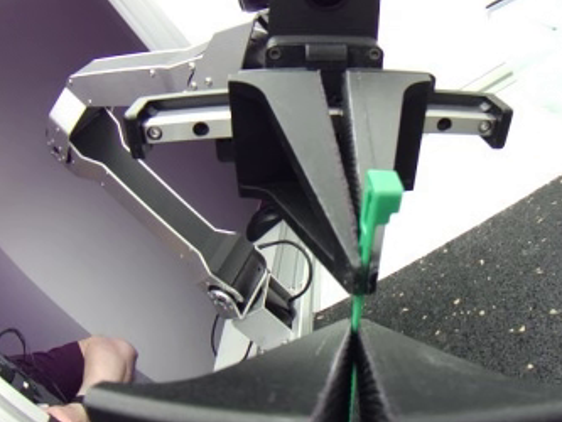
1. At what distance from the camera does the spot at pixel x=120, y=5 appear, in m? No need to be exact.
0.65
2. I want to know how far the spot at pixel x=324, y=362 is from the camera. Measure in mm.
67
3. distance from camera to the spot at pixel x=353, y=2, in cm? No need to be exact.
14
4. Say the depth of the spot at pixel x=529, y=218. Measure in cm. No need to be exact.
35
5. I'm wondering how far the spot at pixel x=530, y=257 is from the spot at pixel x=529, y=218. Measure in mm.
58
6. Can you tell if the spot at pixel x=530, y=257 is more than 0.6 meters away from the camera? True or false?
False
